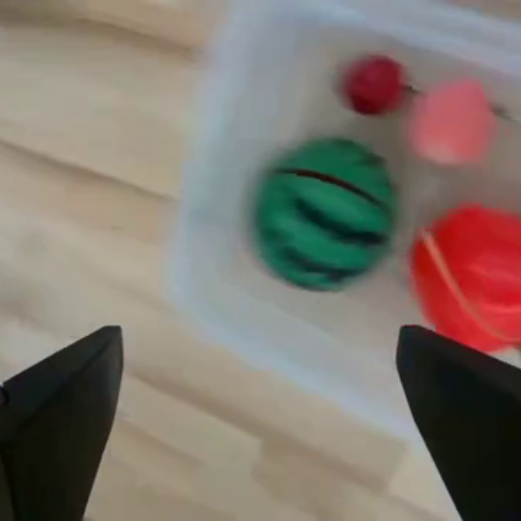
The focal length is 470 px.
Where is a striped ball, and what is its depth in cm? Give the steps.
Location: (323, 213)
Edge pixels: (324, 139), (324, 290)
Size in the image = 290 − 139 = 151 px
Actual size ≈ 5.6 cm
Distance from the camera = focal length × actual size / size in the image = 470 × 5.6 / 151 = 17.4 cm
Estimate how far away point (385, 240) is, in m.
0.174
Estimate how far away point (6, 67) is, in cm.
26.8
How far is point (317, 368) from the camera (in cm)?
26.2
